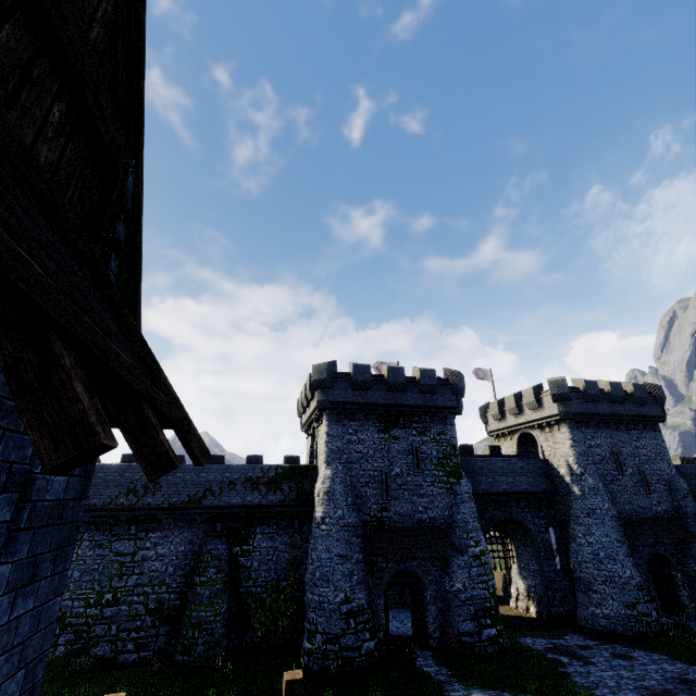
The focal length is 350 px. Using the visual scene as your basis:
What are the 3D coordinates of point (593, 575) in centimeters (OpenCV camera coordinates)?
(1709, 1588, 2425)

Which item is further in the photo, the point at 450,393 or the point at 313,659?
the point at 450,393

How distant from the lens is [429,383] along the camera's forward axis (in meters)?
25.5

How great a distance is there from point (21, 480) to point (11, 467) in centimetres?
17

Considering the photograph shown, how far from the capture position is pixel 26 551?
2.46 m

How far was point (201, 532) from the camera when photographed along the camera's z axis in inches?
877

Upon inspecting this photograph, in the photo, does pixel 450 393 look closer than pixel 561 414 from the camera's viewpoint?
Yes

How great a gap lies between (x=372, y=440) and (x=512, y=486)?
13232mm

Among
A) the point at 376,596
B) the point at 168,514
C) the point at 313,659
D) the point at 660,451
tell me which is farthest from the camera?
the point at 660,451

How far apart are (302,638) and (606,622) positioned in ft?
65.1

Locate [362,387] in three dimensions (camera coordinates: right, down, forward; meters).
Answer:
(1.03, 2.78, 24.36)

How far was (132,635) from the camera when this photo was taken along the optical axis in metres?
19.7

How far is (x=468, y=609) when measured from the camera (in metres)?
20.8

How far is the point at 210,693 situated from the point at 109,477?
43.0 feet

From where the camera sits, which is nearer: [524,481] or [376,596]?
[376,596]

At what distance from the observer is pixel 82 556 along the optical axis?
2045 cm

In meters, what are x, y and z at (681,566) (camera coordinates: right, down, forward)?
(24.80, 16.22, 25.89)

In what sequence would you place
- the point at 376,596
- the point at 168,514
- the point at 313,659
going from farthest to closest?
1. the point at 168,514
2. the point at 376,596
3. the point at 313,659

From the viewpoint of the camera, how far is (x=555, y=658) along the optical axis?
19.1 m

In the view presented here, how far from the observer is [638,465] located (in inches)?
1115

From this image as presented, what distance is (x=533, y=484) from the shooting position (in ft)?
93.8

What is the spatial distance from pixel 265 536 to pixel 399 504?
9.10m

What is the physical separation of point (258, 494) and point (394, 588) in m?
14.4
